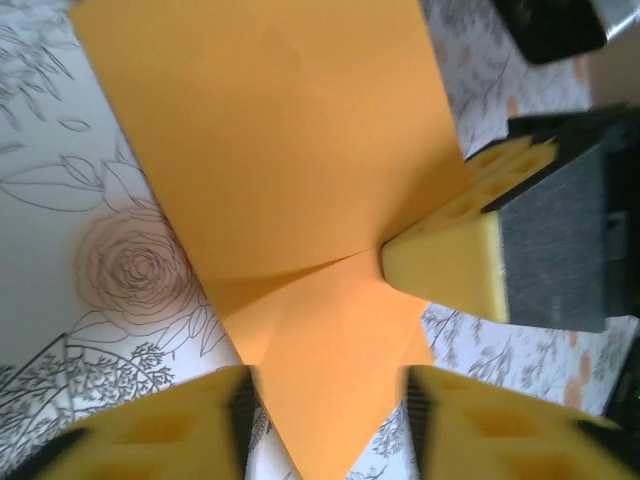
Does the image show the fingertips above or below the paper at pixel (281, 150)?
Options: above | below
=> below
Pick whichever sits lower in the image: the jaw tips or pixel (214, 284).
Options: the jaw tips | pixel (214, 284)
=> the jaw tips
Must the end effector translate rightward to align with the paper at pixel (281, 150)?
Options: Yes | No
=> No
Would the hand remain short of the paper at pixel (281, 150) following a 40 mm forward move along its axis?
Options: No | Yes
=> Yes
